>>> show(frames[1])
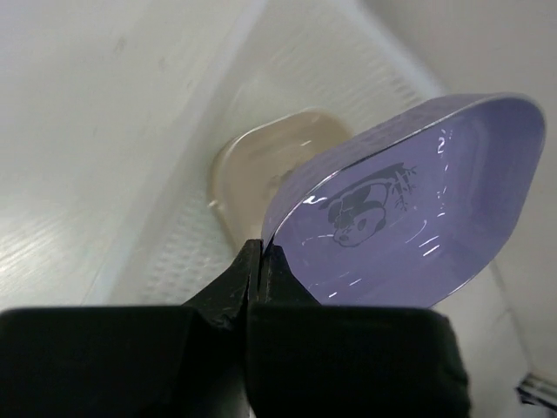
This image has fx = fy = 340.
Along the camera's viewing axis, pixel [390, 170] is 18.0 centimeters out.
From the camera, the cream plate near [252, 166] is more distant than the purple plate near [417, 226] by 10.9 centimeters.
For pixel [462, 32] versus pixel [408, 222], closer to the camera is pixel [408, 222].
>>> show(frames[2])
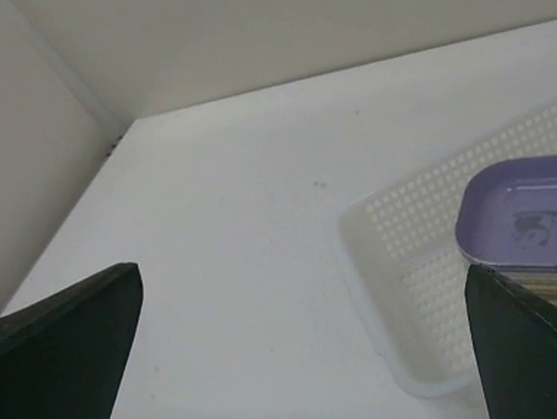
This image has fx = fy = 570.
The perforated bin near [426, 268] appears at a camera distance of 64.1 centimeters.
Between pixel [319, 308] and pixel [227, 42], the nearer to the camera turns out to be pixel [319, 308].
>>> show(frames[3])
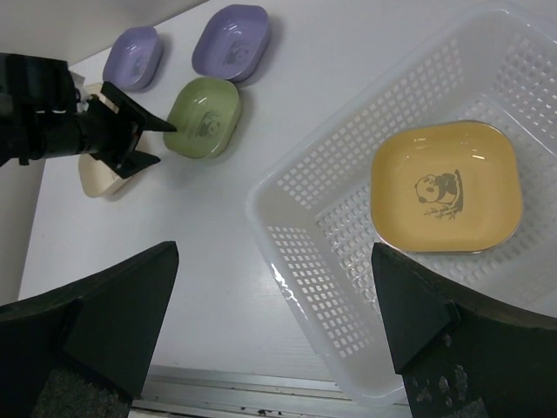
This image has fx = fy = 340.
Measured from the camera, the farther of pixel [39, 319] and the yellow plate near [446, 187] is the yellow plate near [446, 187].
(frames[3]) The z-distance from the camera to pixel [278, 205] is 41.8 centimeters.
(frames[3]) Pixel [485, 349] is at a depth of 6.4 centimeters.
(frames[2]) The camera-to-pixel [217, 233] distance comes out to 87.3 centimeters.
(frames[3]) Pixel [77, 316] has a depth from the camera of 7.9 centimeters.
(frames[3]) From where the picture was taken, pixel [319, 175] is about 42.3 centimeters away.
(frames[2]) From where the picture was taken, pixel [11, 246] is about 108.6 centimeters away.
